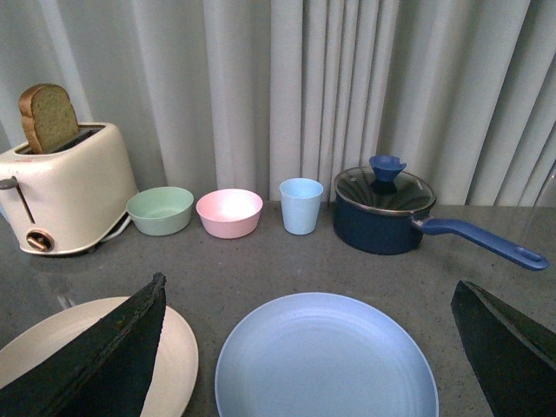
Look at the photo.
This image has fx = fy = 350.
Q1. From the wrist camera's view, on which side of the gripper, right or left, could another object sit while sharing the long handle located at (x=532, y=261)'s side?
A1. Right.

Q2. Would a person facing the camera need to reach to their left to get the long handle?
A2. Yes.

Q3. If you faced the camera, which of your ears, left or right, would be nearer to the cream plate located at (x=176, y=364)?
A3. Right.

